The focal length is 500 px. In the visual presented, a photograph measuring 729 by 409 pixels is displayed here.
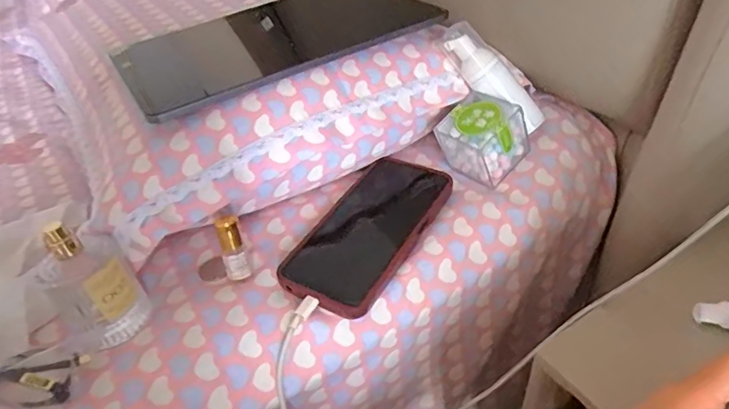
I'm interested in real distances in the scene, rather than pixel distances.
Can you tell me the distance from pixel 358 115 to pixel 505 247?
164 millimetres

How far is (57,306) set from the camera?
1.227ft

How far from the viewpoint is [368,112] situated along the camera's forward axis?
0.43m

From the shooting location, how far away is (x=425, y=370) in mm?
436

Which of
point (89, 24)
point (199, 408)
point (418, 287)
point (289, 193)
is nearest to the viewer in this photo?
point (199, 408)

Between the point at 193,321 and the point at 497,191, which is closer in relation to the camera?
the point at 193,321

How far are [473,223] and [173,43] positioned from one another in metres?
0.37

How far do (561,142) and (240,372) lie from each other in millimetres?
333

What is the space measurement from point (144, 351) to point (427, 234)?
0.23 meters

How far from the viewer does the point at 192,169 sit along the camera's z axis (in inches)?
14.82

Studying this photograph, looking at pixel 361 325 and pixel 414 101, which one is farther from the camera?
pixel 414 101

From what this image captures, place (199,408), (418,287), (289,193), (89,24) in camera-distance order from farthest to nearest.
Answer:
(89,24) > (289,193) > (418,287) > (199,408)

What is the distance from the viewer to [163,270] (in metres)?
0.40

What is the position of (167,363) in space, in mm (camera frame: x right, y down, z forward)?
(-132, 107, 337)

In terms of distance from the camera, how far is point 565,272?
19.10 inches

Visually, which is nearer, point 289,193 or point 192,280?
point 192,280

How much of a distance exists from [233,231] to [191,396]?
116 millimetres

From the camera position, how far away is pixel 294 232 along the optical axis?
43.1 cm

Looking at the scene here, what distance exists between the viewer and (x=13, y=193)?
51.6 cm

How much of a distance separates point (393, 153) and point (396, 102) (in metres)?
0.06

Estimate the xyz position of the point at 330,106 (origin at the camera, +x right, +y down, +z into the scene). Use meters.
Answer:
(-0.029, -0.082, 0.420)

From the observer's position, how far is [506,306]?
0.44 metres

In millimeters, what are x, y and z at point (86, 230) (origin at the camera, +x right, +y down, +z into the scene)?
(-206, 20, 373)
